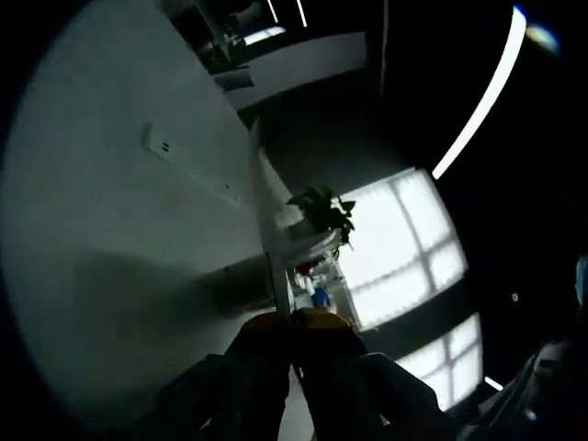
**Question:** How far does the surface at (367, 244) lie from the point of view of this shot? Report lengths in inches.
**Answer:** Looks like 92.3 inches.

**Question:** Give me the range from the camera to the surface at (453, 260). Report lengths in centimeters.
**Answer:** Somewhere near 204.8 centimeters.

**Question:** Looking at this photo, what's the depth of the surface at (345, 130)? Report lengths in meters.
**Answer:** Maybe 2.706 meters.

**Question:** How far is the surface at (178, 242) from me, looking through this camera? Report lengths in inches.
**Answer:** Looks like 8.1 inches.

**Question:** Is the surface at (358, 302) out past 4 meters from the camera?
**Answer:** Nope

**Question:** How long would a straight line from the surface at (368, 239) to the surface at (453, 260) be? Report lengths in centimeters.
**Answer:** About 135.4 centimeters apart.

